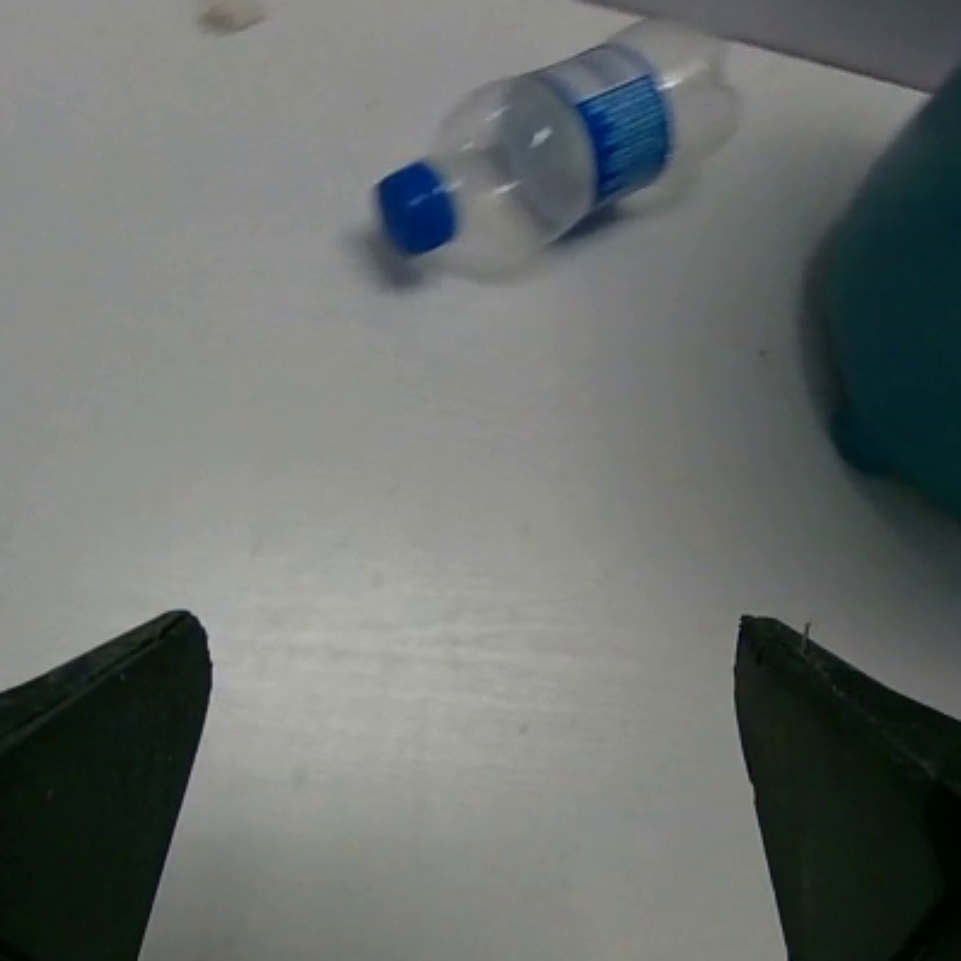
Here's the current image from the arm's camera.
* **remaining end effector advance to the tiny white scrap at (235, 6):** 13 inches
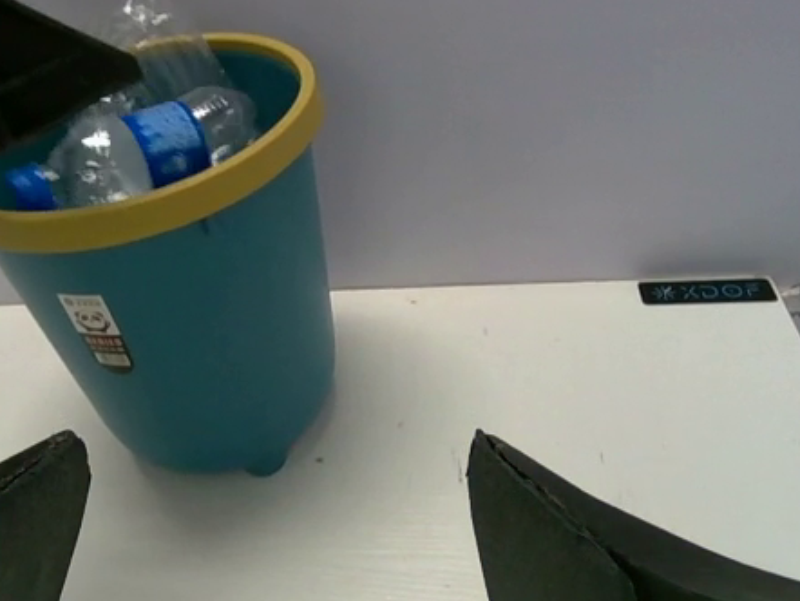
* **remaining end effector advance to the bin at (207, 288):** 9 inches
